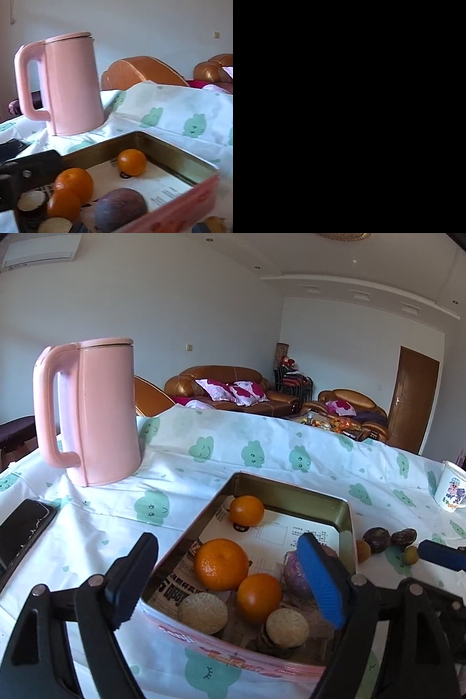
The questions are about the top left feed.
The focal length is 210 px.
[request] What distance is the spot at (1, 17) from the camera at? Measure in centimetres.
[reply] 201.4 centimetres
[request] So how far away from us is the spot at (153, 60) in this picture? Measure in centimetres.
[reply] 149.9 centimetres
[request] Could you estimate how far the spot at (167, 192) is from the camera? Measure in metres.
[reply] 0.239 metres
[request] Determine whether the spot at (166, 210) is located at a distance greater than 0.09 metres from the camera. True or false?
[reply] true
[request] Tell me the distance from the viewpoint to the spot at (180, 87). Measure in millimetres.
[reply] 484 millimetres
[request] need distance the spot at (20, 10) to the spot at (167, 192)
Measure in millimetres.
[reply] 2543 millimetres
